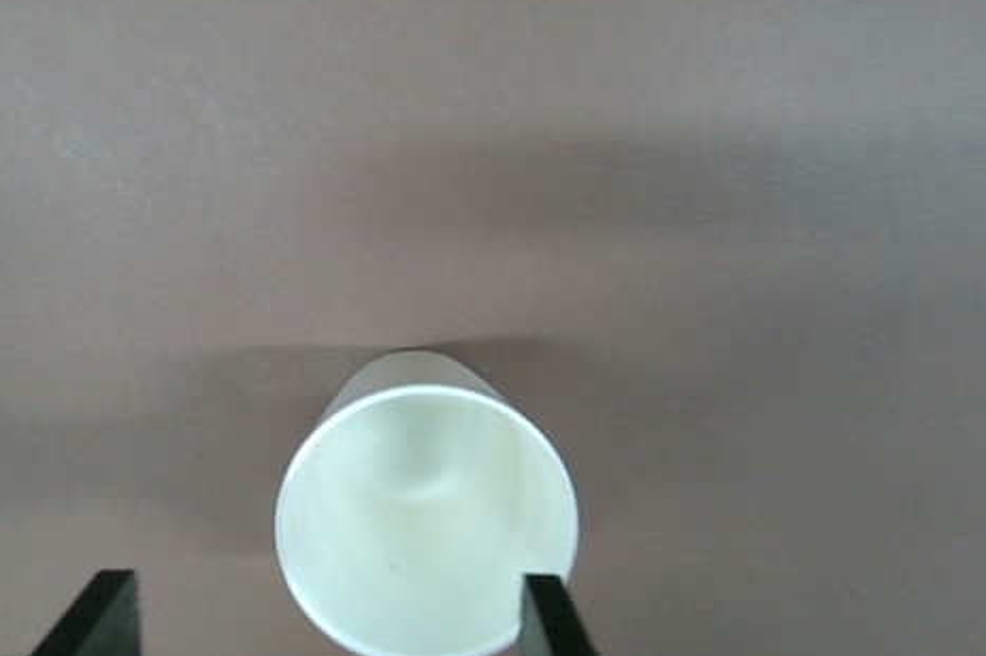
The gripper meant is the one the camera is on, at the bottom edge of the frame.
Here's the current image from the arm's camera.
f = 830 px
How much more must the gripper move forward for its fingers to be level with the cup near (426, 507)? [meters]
~0.119m

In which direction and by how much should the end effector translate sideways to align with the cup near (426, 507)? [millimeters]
26mm to the right

